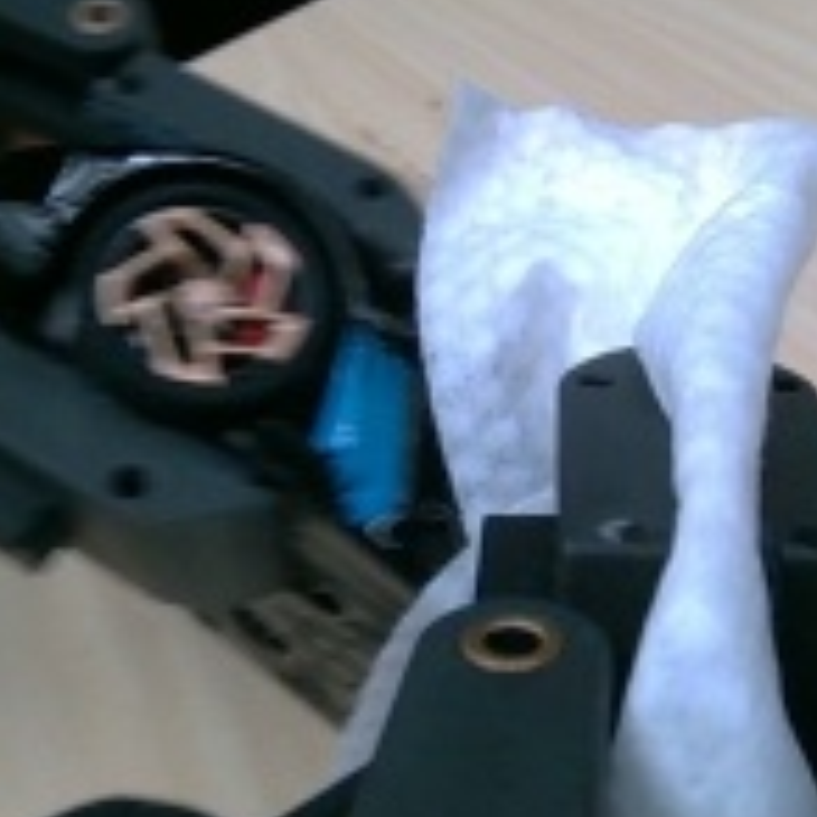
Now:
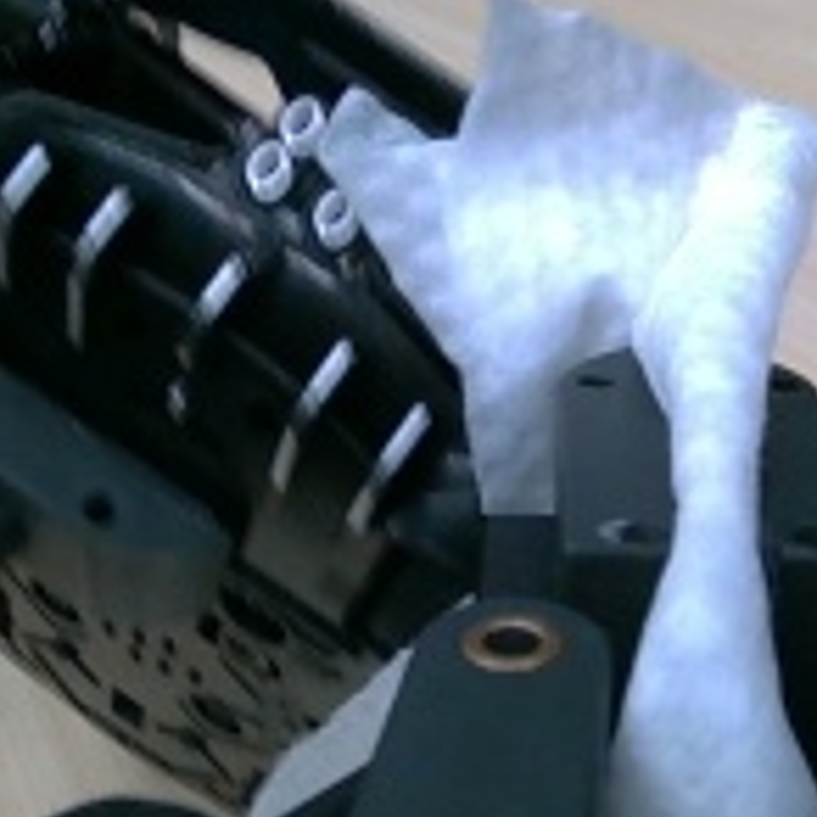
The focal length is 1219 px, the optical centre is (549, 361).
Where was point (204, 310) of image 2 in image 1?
moved
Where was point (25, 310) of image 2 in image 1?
moved
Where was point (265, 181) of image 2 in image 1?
moved
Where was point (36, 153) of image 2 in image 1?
moved
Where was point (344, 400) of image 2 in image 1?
moved
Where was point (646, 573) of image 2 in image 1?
on the gripper
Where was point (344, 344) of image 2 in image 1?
moved
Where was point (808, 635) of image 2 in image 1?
on the gripper
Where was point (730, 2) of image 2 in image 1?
out of view
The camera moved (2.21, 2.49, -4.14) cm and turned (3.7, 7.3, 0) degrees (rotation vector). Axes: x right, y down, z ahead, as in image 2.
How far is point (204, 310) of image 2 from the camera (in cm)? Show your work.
Match in image 1: it moved, so can't triangulate
Estimated depth ≈ 11.7 cm
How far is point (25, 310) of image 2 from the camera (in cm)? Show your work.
Match in image 1: it moved, so can't triangulate
Estimated depth ≈ 11.9 cm
